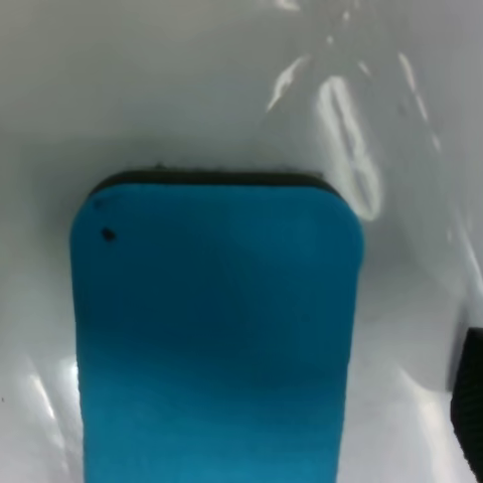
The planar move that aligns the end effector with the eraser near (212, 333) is 0.0 cm to the right and 1.9 cm up.
